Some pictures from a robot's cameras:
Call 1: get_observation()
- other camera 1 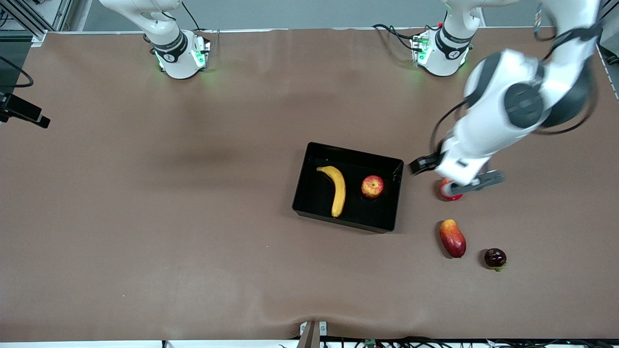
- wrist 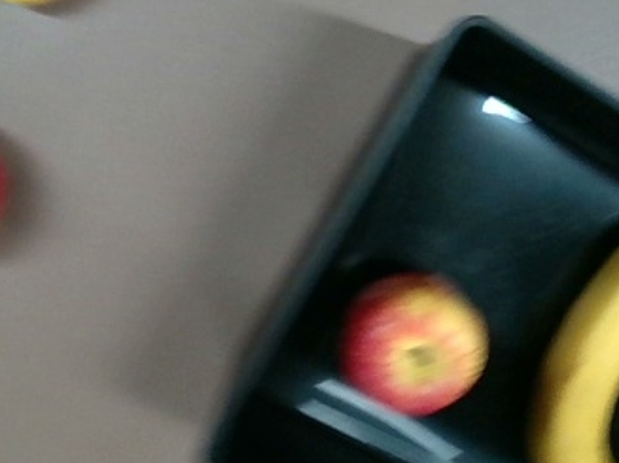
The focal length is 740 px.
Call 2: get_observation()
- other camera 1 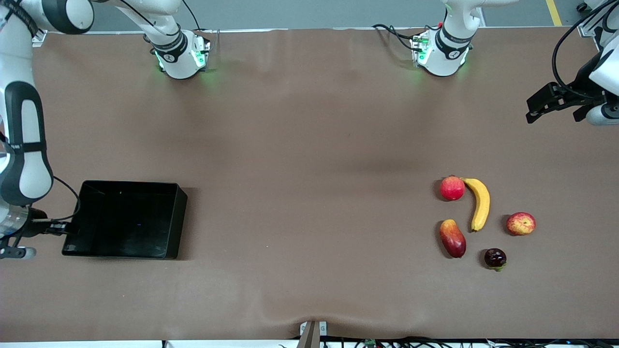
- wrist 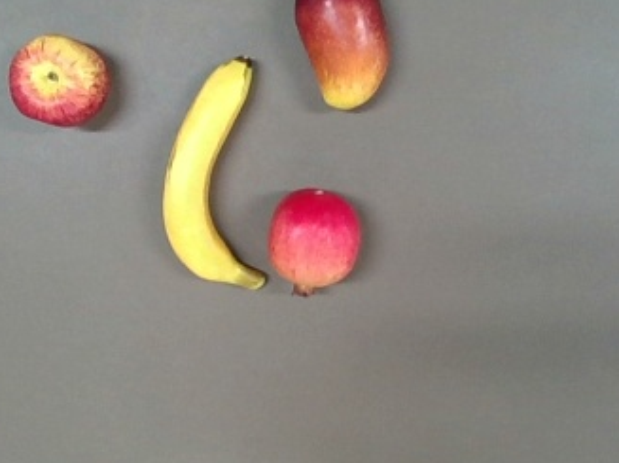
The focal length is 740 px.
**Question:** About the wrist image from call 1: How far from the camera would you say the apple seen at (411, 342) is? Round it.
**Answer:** 15 in.

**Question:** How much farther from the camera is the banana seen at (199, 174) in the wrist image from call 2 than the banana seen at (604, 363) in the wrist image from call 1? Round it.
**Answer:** 7 in.

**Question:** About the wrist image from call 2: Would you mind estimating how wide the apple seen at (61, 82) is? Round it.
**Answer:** 3 in.

